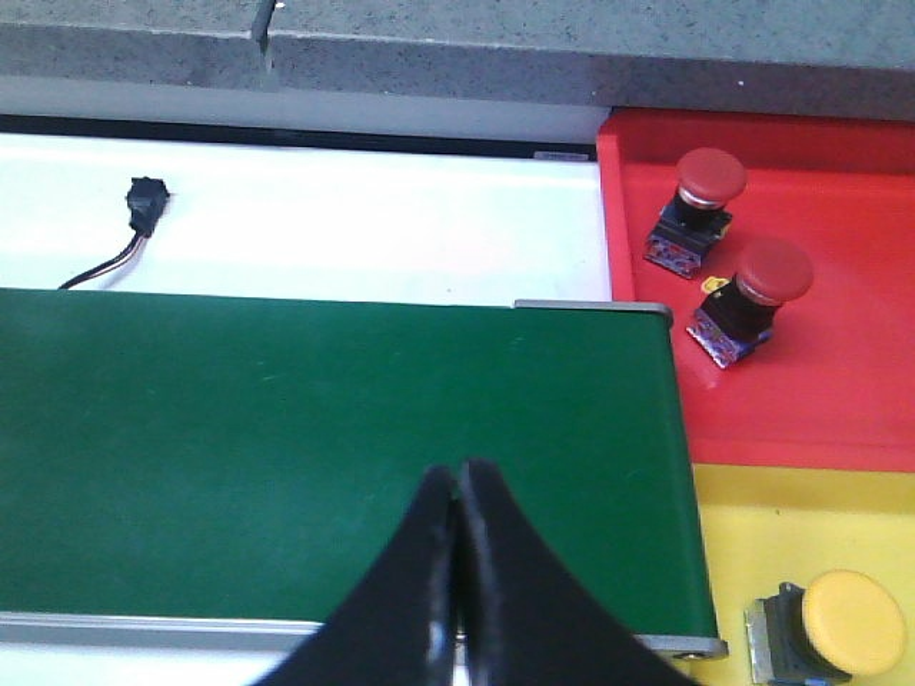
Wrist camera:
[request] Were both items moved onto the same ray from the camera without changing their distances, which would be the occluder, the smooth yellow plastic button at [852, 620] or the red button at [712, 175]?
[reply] the smooth yellow plastic button
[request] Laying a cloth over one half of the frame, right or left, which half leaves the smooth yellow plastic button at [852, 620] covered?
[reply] right
